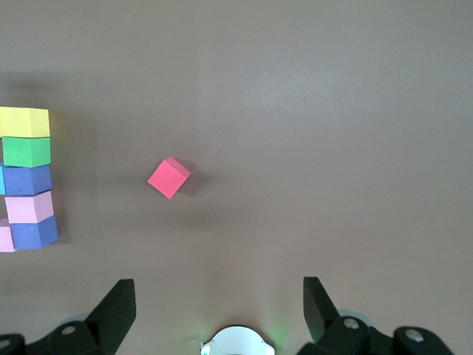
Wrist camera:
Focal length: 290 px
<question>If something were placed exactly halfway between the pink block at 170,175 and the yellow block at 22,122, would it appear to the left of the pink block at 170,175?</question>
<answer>Yes</answer>
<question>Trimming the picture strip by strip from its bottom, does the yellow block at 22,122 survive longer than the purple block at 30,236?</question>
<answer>Yes</answer>
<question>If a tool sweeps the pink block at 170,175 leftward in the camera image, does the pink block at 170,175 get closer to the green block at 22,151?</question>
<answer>Yes</answer>
